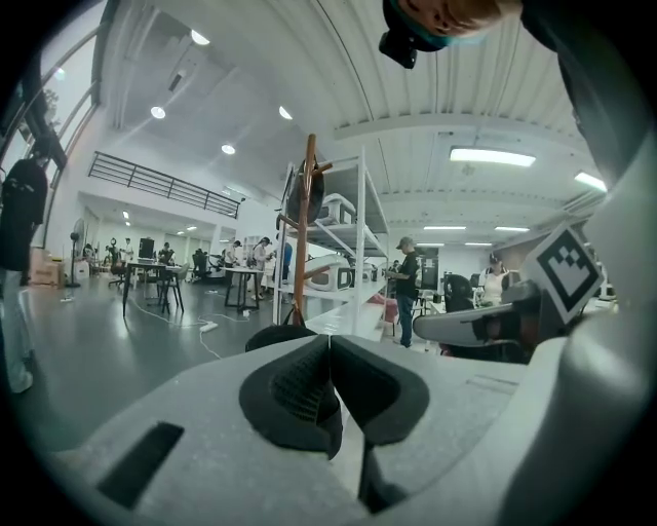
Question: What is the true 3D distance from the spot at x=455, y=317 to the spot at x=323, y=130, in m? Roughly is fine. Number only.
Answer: 2.1

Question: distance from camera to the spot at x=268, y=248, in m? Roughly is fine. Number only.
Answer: 3.6

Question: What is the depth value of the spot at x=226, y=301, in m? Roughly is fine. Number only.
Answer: 2.6

